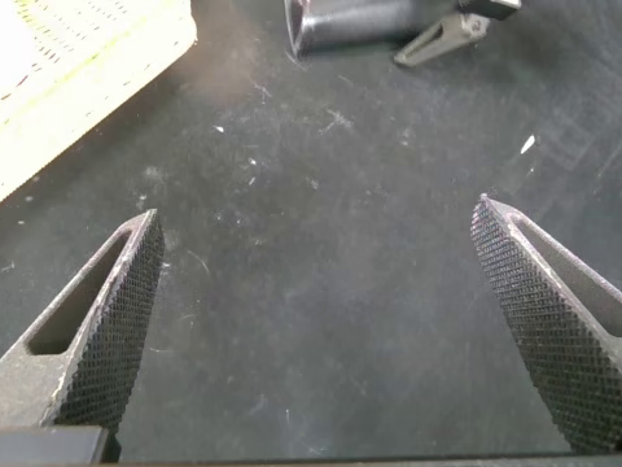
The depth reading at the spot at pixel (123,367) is 0.09 m.
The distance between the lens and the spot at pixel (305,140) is 0.34 m.
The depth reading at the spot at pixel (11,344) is 0.25 m.
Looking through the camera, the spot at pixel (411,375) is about 0.30 m away.
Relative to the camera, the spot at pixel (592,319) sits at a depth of 0.09 m.
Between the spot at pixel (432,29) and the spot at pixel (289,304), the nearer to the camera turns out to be the spot at pixel (289,304).
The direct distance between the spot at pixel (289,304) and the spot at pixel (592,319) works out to 0.22 m.
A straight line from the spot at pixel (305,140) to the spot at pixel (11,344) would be 0.25 m long.
